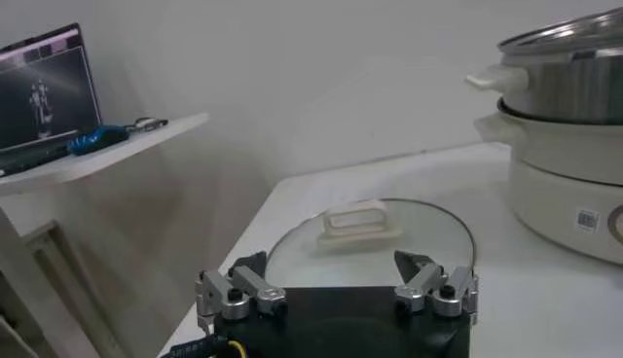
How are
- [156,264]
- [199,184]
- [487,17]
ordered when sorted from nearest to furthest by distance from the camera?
[487,17] < [199,184] < [156,264]

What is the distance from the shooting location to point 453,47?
2.106 feet

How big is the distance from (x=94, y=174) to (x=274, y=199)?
1.977ft

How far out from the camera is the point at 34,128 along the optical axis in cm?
76.8

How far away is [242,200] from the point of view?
0.87 m

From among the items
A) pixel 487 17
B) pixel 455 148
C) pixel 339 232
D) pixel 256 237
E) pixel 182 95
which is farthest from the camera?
pixel 182 95

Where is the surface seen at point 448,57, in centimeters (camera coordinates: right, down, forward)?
(27.4, -25.4, 65.1)

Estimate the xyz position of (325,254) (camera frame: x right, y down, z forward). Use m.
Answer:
(0.016, 0.102, 0.452)

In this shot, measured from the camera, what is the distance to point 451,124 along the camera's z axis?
0.70m

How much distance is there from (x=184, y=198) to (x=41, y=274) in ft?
1.31

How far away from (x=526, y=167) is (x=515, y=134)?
46 mm

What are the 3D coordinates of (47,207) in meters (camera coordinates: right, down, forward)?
(-0.851, 0.082, 1.007)

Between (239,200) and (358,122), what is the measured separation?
1.255 ft

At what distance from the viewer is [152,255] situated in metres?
1.00

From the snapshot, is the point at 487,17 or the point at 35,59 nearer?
the point at 487,17

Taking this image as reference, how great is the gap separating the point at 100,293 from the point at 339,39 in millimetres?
1152

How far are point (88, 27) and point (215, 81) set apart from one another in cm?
33.9

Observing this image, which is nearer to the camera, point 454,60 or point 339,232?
point 339,232

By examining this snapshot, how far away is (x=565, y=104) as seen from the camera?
289mm

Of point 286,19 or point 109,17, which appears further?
point 109,17

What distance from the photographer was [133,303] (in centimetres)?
110.5

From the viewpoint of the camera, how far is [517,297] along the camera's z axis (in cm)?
30.8

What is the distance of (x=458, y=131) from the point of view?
27.70 inches
